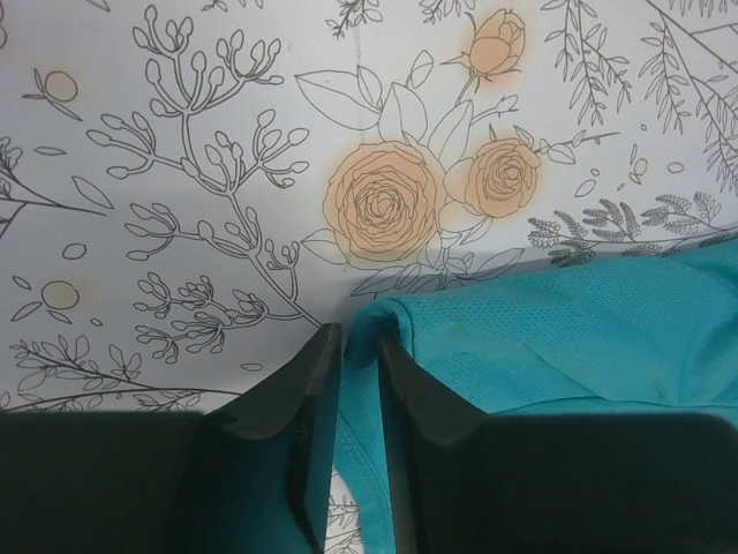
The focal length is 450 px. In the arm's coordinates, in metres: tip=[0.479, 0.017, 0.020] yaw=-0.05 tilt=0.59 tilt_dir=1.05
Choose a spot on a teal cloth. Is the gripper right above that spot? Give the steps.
Teal cloth: at (624, 334)
Spot straight below the gripper: (355, 335)
Gap right in the image ≈ 0.099 m
Gap up in the image ≈ -0.007 m
Image right, in the arm's axes = (cos(yaw), sin(yaw)) = (cos(-0.05), sin(-0.05)) = (0.999, -0.050)
Image up, in the arm's axes = (-sin(yaw), cos(yaw)) = (0.050, 0.999)
Move = gap right * image right + gap up * image up = 0.099 * (0.999, -0.050) + (-0.007) * (0.050, 0.999) = (0.099, -0.012) m
Goal = tip + move = (0.479, 0.017) + (0.099, -0.012) = (0.578, 0.005) m
Distance to move = sqrt(0.099^2 + (-0.012)^2) = 0.100 m
Lined up (within 0.02 m)? 0.100 >= 0.02, so no
